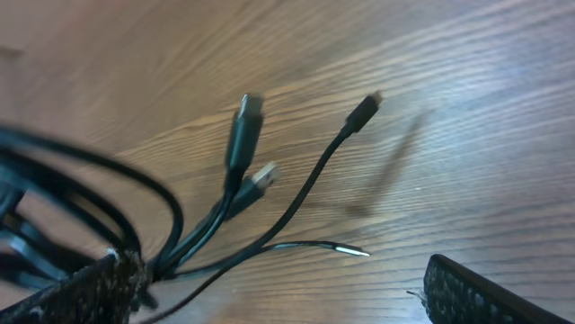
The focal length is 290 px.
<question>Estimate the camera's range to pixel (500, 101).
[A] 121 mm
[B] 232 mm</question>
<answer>B</answer>
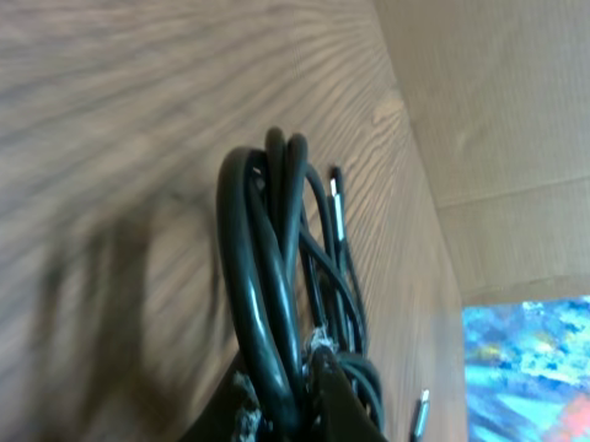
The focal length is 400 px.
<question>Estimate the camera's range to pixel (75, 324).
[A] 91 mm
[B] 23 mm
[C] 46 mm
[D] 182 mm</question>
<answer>A</answer>
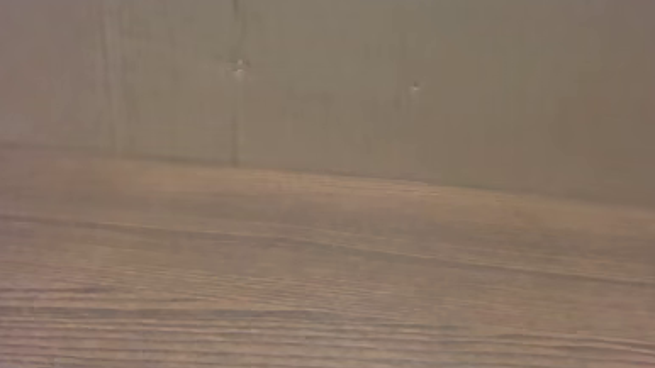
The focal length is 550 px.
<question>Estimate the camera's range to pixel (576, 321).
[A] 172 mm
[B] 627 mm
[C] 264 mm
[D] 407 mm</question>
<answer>D</answer>
